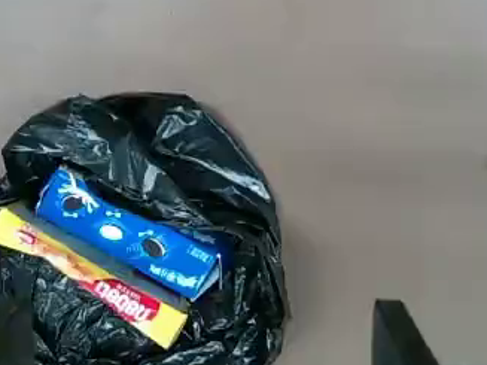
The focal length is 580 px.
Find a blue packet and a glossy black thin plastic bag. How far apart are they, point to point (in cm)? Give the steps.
Blue packet: pixel (160, 251), depth ≈ 55.1 cm
Glossy black thin plastic bag: pixel (160, 157), depth ≈ 53.5 cm
Difference across the image ≈ 9.0 cm
Depth difference = 55.1 - 53.5 = 1.6 cm
Total distance = √(difference across the image² + depth difference²) = √(9.0² + 1.6²) = 9.1 cm
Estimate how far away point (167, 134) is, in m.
0.547
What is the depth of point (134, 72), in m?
0.581
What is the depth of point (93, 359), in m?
0.635
